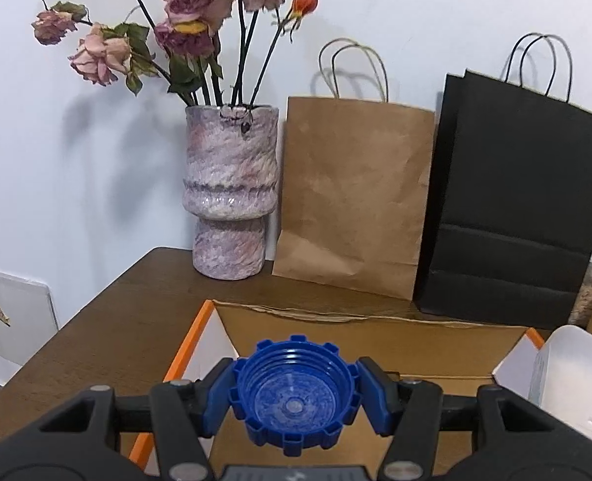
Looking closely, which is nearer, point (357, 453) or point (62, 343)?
point (357, 453)

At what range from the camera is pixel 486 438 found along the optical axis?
6.5 cm

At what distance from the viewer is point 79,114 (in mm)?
590

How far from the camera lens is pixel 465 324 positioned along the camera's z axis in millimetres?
332

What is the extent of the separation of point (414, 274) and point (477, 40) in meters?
0.38

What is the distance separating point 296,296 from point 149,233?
326mm

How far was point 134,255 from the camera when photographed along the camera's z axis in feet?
2.21

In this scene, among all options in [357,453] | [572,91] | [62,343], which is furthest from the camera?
[572,91]

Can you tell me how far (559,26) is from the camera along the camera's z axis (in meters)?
0.41

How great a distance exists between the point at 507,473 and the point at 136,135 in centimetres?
67.0

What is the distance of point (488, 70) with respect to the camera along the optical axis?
1.529 feet

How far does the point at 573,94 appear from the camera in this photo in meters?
0.45

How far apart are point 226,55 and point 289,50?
3.79 inches

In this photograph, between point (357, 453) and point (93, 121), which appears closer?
point (357, 453)

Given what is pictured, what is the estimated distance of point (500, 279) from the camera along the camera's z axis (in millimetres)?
455

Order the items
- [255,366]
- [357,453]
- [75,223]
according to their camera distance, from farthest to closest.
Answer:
[75,223]
[357,453]
[255,366]

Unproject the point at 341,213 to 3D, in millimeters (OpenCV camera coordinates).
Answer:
(63, -39, 513)

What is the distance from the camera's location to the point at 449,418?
0.09m

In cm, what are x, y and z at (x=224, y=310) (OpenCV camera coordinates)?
(-6.7, 6.4, 33.5)

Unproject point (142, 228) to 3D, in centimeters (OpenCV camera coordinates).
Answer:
(-28.9, -2.6, 65.0)

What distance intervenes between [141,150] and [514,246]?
24.18 inches

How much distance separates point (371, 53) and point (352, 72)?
0.140 feet

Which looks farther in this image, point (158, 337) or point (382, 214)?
point (382, 214)
